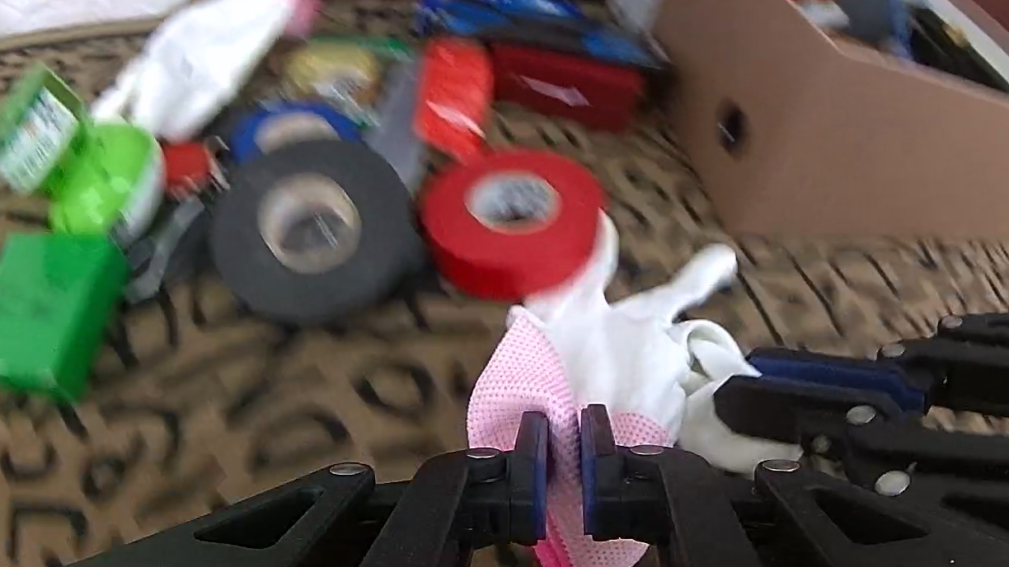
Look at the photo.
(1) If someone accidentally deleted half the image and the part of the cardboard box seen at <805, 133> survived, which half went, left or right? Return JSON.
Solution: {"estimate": "left"}
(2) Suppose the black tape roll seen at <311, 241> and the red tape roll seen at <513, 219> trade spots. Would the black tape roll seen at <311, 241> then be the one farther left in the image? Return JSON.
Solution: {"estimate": "no"}
